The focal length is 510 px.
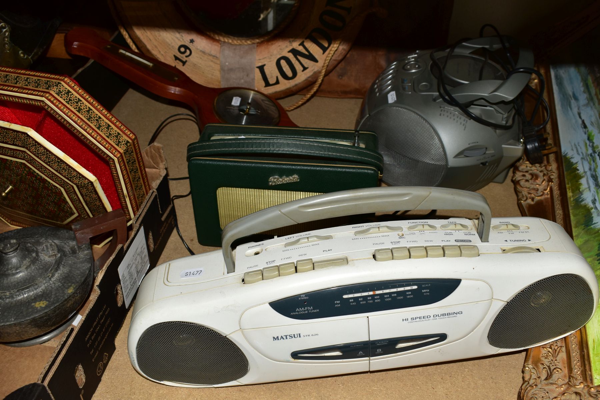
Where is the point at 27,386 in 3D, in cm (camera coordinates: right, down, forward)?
(-30, 20, 56)

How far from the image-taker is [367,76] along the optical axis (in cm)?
114

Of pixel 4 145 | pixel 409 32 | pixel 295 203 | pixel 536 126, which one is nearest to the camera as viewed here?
pixel 295 203

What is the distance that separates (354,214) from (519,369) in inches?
14.6

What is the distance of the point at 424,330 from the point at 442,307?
0.13 ft

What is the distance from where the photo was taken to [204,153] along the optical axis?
736 millimetres

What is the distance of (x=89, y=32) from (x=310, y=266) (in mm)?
801

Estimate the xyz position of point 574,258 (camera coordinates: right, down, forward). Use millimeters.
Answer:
(329, 70, 609)

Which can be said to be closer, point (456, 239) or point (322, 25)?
point (456, 239)

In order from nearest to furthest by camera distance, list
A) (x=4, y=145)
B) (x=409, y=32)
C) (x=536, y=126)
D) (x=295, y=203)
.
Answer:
(x=295, y=203)
(x=4, y=145)
(x=536, y=126)
(x=409, y=32)

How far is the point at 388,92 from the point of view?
0.90 metres

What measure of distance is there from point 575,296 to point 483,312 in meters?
0.12

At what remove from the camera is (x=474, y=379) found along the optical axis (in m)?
0.73

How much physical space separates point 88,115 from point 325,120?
1.85 feet

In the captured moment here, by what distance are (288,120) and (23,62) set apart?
0.53 metres

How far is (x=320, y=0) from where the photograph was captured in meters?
1.04

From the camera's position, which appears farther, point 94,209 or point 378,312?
point 94,209

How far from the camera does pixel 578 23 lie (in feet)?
3.20

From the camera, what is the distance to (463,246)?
60 cm

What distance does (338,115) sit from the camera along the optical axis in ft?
3.77

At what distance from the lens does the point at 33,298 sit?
63 cm

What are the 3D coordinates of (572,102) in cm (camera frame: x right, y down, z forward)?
(48, -17, 90)
